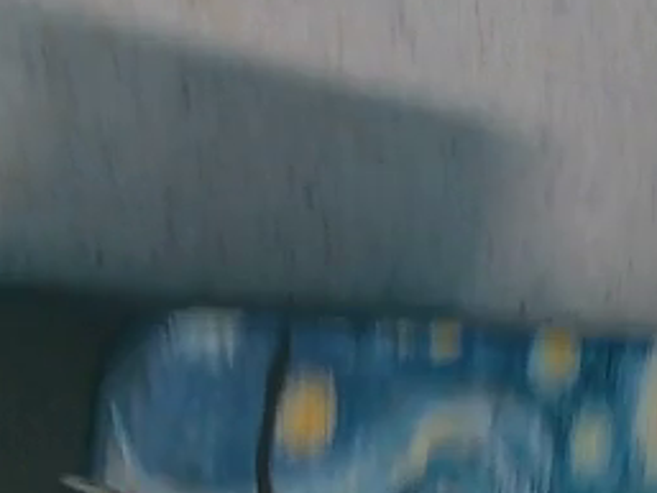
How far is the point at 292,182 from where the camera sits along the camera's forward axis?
0.259 metres

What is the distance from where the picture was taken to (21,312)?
173mm

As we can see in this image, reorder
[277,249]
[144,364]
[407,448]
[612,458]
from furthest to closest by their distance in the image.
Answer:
1. [277,249]
2. [612,458]
3. [407,448]
4. [144,364]

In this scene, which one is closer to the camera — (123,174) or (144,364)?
(144,364)

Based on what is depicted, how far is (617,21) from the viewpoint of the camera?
0.351 metres

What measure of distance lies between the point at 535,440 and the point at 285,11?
0.122 metres

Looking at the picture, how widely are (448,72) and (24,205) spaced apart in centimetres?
13.8

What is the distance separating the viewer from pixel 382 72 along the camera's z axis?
278 millimetres

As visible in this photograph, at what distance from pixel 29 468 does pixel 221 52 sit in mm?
121

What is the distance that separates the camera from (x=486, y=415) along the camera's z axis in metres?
0.199

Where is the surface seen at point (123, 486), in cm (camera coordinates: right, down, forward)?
(-3.0, 3.5, 14.4)

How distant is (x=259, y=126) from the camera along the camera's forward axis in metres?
0.251

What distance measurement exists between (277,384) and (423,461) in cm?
4.1

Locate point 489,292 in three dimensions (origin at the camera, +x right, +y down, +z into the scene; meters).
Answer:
(0.050, 0.015, 0.316)

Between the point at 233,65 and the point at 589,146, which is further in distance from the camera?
the point at 589,146

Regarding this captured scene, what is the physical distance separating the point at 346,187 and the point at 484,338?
8.7 centimetres

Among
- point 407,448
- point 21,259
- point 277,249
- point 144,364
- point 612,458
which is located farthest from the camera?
point 277,249

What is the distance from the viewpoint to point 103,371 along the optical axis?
142 millimetres

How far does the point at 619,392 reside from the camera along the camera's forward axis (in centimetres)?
23.0

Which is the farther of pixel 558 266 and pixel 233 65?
pixel 558 266

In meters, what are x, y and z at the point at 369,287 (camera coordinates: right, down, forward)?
(0.011, 0.012, 0.280)

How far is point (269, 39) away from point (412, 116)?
0.055 m

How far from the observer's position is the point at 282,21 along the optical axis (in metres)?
0.253
